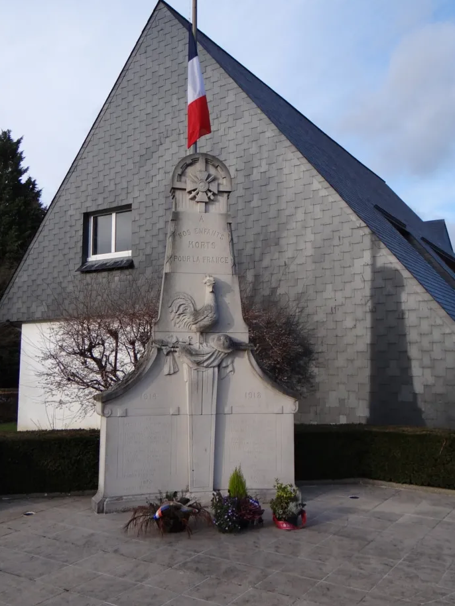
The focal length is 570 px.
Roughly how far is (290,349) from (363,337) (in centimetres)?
183

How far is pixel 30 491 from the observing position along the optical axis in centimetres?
966

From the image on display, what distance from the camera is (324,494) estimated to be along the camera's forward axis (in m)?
10.0

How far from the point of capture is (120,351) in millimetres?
14301

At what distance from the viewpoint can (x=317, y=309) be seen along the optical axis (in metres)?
15.0

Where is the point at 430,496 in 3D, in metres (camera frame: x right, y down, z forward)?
(3.44, 3.29, 9.83)

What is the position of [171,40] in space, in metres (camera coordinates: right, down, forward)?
(-1.85, -8.67, 18.60)

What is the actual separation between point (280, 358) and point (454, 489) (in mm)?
5164

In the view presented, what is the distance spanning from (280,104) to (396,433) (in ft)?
49.5

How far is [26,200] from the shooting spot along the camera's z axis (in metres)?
40.2

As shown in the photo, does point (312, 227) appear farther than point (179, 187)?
Yes

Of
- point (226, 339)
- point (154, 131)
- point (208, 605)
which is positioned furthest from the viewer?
point (154, 131)

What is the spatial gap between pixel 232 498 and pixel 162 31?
16349mm

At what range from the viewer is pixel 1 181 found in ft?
134

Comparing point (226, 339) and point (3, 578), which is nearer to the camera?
point (3, 578)

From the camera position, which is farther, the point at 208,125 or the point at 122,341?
the point at 122,341

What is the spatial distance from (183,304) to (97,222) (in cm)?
1189

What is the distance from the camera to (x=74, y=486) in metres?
9.79

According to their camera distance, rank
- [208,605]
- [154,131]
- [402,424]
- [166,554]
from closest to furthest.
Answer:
[208,605]
[166,554]
[402,424]
[154,131]

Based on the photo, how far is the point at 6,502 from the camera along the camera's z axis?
9.33 m

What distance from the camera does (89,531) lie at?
765cm

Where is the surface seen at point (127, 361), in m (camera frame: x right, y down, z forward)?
(-2.79, 1.62, 15.93)

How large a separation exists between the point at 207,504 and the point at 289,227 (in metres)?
9.17
